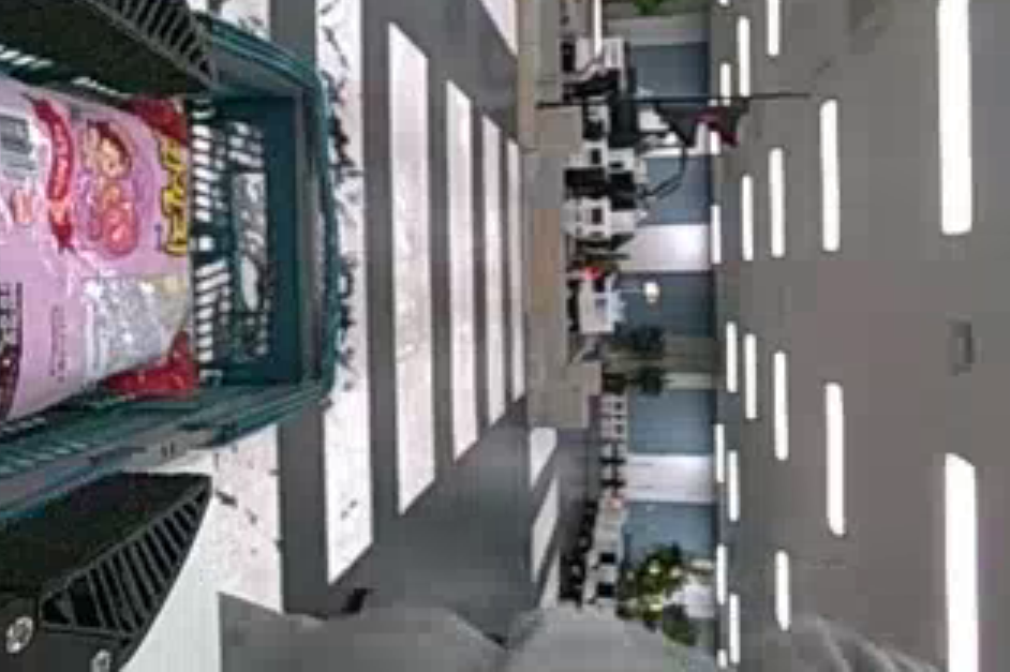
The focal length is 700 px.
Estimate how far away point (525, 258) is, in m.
6.691
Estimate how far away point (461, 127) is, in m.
4.409
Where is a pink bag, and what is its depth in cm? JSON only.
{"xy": [30, 252], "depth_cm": 27.1}
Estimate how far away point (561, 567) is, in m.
9.202
